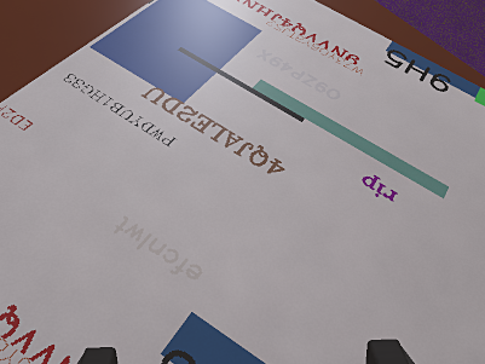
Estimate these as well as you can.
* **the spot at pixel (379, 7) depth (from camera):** 30 cm
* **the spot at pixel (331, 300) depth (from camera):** 18 cm
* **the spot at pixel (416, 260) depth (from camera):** 20 cm
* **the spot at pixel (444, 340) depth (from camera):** 18 cm
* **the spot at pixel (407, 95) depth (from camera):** 25 cm
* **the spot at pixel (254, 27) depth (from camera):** 26 cm
